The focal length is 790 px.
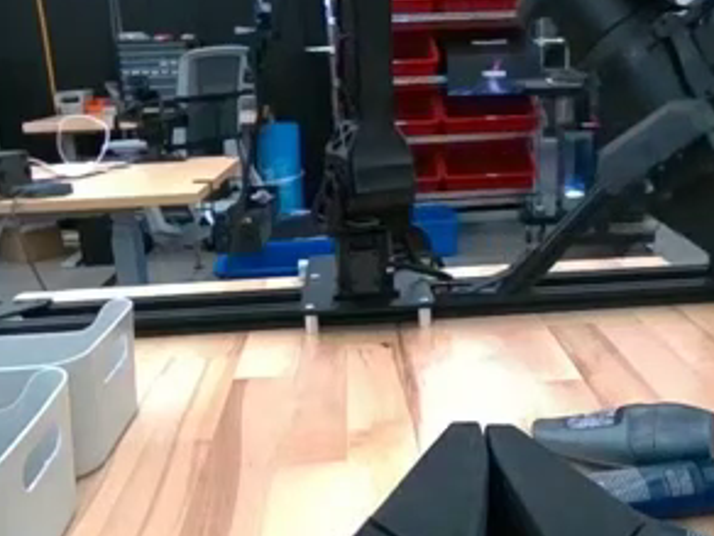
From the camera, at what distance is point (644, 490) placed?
1.338 ft

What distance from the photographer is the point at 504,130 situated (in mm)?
3820

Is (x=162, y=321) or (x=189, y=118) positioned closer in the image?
(x=162, y=321)

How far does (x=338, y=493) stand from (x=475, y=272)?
0.436 m

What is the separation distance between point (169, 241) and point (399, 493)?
12.252ft

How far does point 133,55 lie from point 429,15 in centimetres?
155.4

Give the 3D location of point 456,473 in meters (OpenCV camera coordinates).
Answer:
(0.011, 0.023, 0.085)

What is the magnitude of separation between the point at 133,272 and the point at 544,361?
2437mm

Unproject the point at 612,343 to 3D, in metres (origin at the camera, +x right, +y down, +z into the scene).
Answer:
(0.224, 0.066, 0.674)

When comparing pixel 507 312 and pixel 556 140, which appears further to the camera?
pixel 556 140

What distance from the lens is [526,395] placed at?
0.585 metres

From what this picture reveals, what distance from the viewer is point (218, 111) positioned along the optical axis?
120.43 inches

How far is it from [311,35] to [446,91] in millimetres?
814

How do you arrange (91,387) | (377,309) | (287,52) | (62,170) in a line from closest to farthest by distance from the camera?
(91,387) < (377,309) < (62,170) < (287,52)

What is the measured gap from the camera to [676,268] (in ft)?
2.627

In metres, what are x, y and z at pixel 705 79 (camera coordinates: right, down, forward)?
(0.173, -0.093, 0.386)

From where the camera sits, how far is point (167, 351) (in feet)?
2.378

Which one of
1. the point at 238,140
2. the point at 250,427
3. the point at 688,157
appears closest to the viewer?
the point at 688,157

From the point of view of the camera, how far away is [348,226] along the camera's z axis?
74.4cm

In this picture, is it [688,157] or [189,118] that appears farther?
[189,118]

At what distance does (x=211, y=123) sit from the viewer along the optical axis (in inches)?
118.93

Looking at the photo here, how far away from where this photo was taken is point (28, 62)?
4352 mm

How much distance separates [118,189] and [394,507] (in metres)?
2.093
